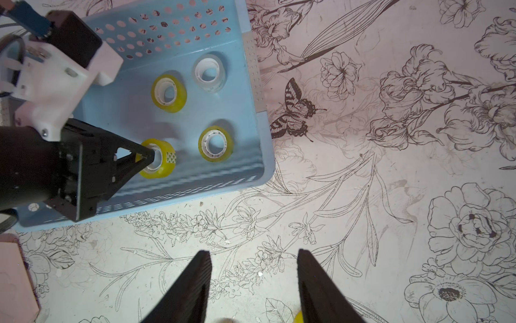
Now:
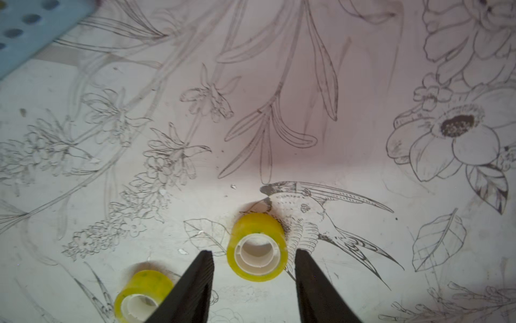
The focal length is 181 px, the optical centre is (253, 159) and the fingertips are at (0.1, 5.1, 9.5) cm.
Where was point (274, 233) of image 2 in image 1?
out of view
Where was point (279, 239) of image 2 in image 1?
out of view
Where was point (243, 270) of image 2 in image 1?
out of view
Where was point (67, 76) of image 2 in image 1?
[233, 195]
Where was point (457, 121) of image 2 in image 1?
[449, 291]
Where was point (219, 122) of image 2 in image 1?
[306, 244]
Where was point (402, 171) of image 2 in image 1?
[414, 312]
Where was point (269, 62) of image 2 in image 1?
[342, 223]
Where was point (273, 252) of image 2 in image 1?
out of view
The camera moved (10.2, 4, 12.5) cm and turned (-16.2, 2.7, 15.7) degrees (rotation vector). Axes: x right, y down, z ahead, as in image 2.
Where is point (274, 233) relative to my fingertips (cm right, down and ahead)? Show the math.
In image 1: out of view, so can't triangulate
Estimated depth ≈ 14.0 cm
Right of the camera ≈ 1.6 cm
Down from the camera ≈ 5.4 cm
Offset = (right, down, depth) - fingertips = (1.6, 5.4, 14.0) - (0.1, 5.1, 9.5) = (1.5, 0.3, 4.5) cm
Between the fingers? no
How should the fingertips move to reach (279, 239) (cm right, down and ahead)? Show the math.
In image 1: out of view, so can't triangulate
Estimated depth ≈ 14.1 cm
Right of the camera ≈ 2.0 cm
Down from the camera ≈ 5.8 cm
Offset = (right, down, depth) - fingertips = (2.0, 5.8, 14.1) - (0.1, 5.1, 9.5) = (1.9, 0.7, 4.6) cm
Between the fingers? no
